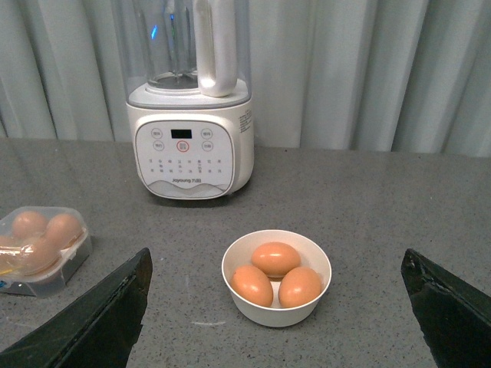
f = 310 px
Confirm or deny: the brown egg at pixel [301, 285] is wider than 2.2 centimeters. Yes
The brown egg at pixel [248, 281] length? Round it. 5 centimeters
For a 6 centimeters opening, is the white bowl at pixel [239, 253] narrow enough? No
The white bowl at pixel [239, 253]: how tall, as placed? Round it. 5 centimeters
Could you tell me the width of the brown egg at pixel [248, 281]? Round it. 3 centimeters
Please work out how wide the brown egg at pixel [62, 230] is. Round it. 4 centimeters
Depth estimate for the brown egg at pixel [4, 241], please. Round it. 36 centimeters
